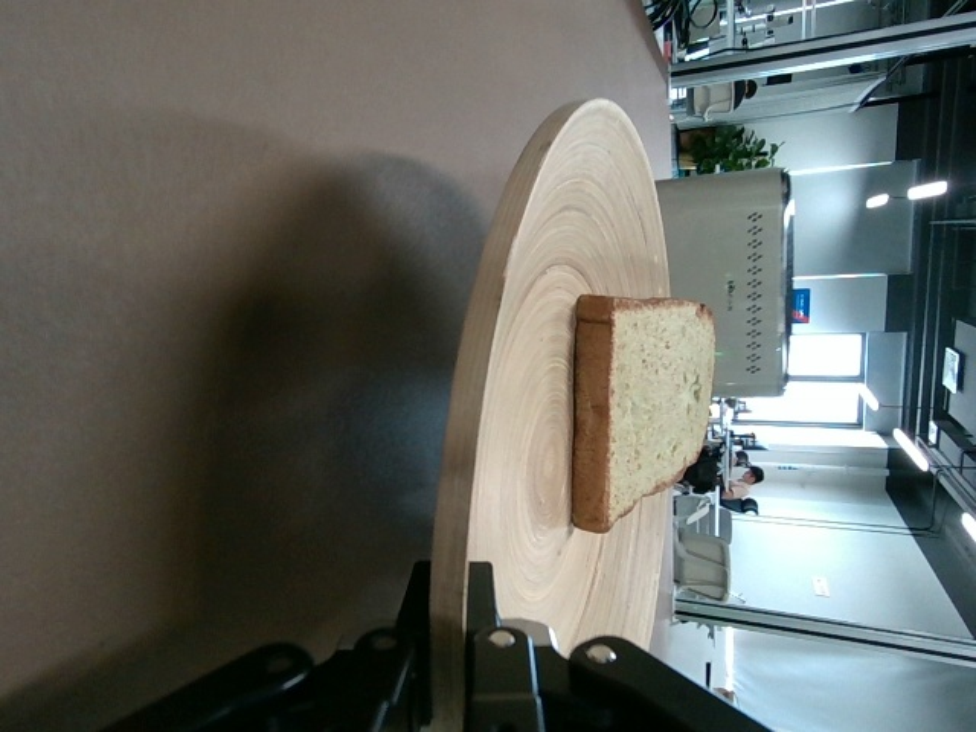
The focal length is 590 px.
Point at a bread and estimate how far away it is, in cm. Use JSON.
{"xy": [645, 351], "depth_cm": 27.5}
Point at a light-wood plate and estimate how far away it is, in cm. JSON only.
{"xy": [577, 229], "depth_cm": 24.3}
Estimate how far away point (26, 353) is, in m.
0.112
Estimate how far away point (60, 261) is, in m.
0.117
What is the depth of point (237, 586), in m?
0.157
